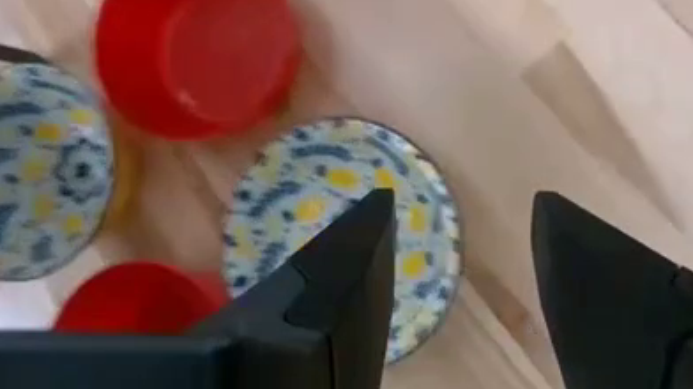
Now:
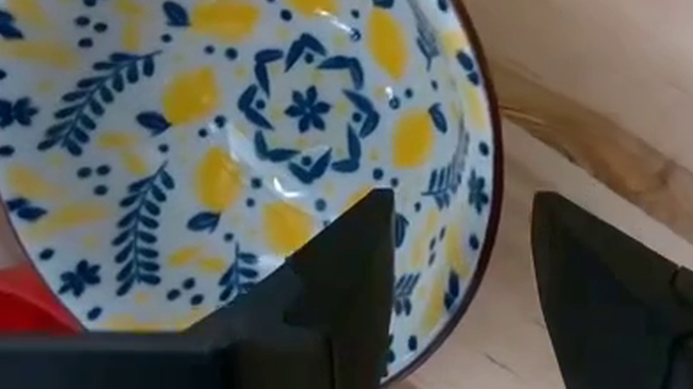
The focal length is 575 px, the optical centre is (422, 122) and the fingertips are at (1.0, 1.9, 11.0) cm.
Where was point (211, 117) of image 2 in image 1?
[313, 222]
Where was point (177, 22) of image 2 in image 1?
[319, 173]
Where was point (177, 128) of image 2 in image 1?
[296, 222]
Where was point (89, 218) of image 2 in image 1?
[248, 255]
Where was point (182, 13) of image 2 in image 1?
[324, 171]
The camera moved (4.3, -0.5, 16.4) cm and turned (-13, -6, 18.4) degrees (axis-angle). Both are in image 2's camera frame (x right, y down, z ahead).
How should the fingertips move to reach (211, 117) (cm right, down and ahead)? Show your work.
Match in image 1: (313, 222)
Lens distortion: small
With the camera's turn undone = (313, 222) rotated by (13, 6, -18.4) degrees = (390, 111)
Parallax in x = 390 - 211 = 179 px
Pixels from centre = 390 - 422 = -32 px
Depth = (focal length * move right - pixels from centre * move ahead) / parallax = (575 * 4.3 - (-32) * 16.4) / 179 = (2472.5 - (-524.8)) / 179 = 2997.3 / 179 = 16.7 cm
Right of the camera = (x - centre x) * depth / focal length = (211 - 422) * 16.7 / 575 = -6.1 cm
Down from the camera = (y - centre y) * depth / focal length = (117 - 122) * 16.7 / 575 = -0.1 cm
From the fingertips = (right, down, depth) - fingertips = (-6.1, -0.1, 16.7) - (1.0, 1.9, 11.0) = (-7.1, -2.0, 5.7) cm
Between the fingers? no
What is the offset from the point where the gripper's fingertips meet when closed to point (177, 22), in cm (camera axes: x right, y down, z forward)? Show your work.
Match in image 1: (319, 173)
Lens distortion: small
With the camera's turn undone = (319, 173) rotated by (13, 6, -18.4) degrees = (380, 64)
Parallax in x = 380 - 177 = 203 px
Pixels from centre = 380 - 422 = -42 px
Depth = (focal length * move right - pixels from centre * move ahead) / parallax = (575 * 4.3 - (-42) * 16.4) / 203 = (2472.5 - (-688.8)) / 203 = 3161.3 / 203 = 15.6 cm
Right of the camera = (x - centre x) * depth / focal length = (177 - 422) * 15.6 / 575 = -6.6 cm
Down from the camera = (y - centre y) * depth / focal length = (22 - 122) * 15.6 / 575 = -2.7 cm
From the fingertips = (right, down, depth) - fingertips = (-6.6, -2.7, 15.6) - (1.0, 1.9, 11.0) = (-7.6, -4.6, 4.6) cm
Between the fingers? no
